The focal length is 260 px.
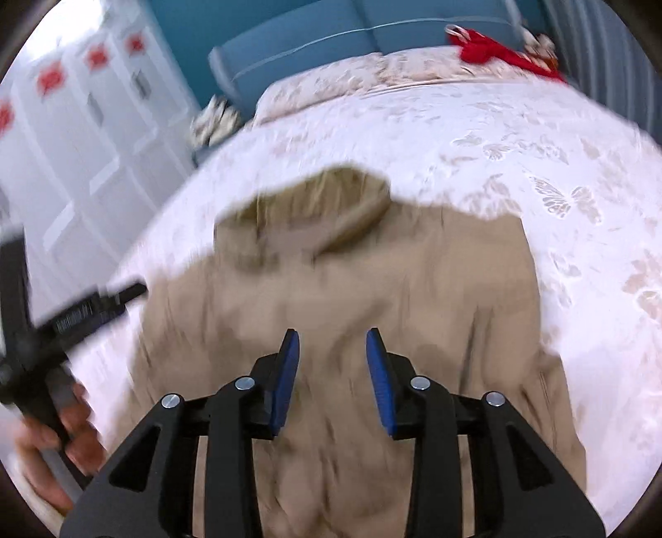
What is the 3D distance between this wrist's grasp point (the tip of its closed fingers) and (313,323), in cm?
8.1

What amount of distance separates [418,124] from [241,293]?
0.513m

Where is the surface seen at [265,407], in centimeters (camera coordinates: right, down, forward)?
(-2.0, 4.3, 6.8)

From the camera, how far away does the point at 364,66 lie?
84.7cm

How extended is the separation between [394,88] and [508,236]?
91.9 cm

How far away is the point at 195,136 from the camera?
1.422m

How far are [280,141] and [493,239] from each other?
0.715 m

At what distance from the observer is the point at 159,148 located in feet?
4.000

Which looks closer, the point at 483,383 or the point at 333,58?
the point at 483,383

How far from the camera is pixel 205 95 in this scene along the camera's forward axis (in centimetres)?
140.9

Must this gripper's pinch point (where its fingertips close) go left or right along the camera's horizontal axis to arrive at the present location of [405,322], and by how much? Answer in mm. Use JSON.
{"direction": "right", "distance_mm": 55}

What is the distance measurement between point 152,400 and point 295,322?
197 mm

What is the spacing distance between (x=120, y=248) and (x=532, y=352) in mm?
1505

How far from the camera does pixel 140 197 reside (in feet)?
3.645

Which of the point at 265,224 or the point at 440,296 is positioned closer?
the point at 440,296

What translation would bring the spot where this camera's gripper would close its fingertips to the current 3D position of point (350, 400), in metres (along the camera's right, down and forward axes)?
(0.012, 0.054, 0.029)

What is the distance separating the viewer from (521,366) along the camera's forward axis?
126 mm

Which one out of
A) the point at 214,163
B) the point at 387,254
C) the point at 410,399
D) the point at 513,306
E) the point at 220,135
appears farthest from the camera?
the point at 220,135

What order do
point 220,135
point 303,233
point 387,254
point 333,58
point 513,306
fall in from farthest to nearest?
point 220,135 > point 333,58 > point 303,233 > point 387,254 > point 513,306

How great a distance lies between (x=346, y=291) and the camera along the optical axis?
214 millimetres

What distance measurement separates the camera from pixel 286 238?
0.315 m

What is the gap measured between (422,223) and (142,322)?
416 millimetres

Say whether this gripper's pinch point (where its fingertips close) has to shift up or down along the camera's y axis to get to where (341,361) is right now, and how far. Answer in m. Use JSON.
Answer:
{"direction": "down", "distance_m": 0.032}

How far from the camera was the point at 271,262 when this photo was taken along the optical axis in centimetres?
27.9

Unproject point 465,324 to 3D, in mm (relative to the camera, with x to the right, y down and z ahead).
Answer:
(98, 41, 163)

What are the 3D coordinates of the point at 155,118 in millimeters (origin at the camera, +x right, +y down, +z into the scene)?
(-1142, -977, 1147)

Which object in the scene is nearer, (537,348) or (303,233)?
(537,348)
